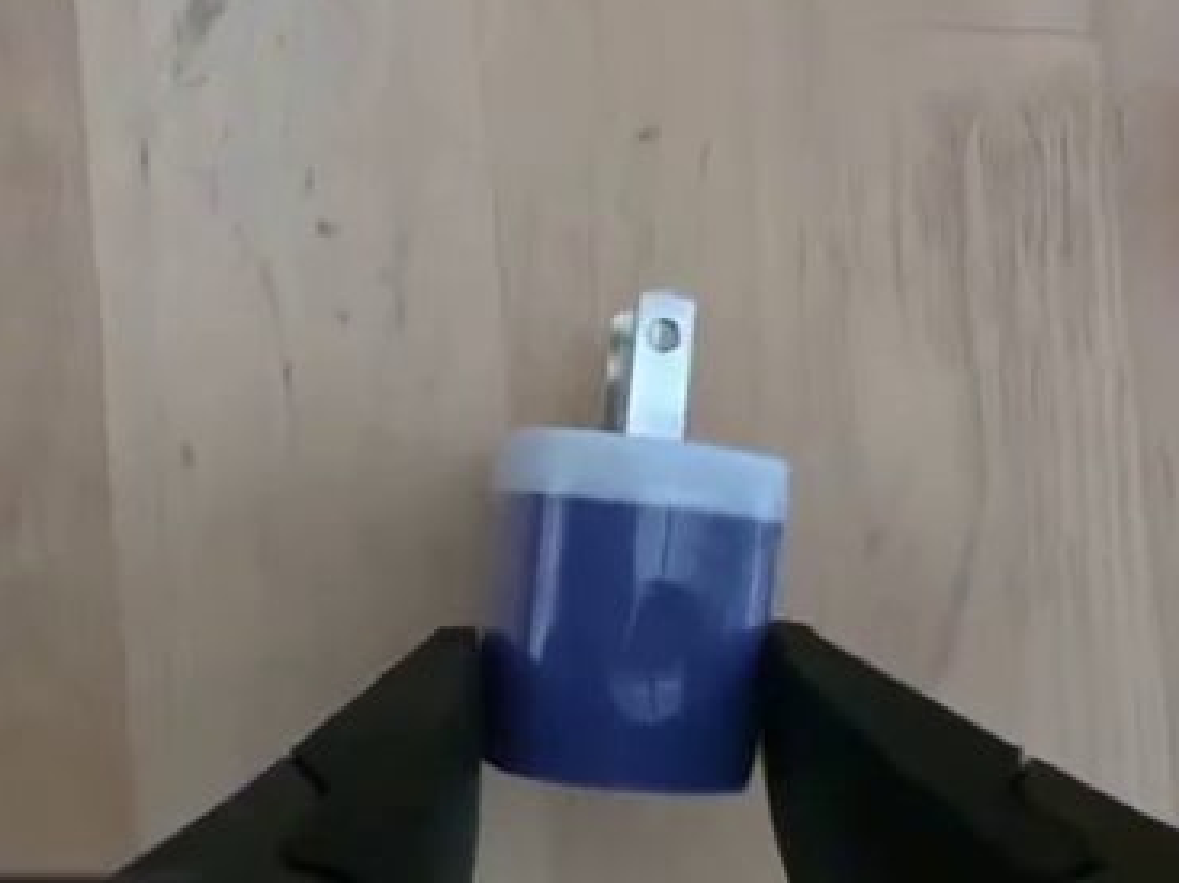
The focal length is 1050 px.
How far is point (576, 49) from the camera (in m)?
0.132
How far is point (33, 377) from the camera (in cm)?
11.4
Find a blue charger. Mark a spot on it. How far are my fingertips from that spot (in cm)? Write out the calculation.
Where the fingertips would meet: at (616, 667), depth ~ 10.9 cm
Blue charger: at (640, 621), depth ~ 9.6 cm
Forward = object depth - fingertip depth = 9.6 - 10.9 = -1.3 cm
Right of the fingertips ~ 0.1 cm
Down from the fingertips ~ -0.6 cm
Total distance = sqrt(forward**2 + right**2 + down**2) = sqrt((-1.3)**2 + 0.1**2 + (-0.6)**2) = 1.4 cm
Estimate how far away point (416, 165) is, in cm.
12.6
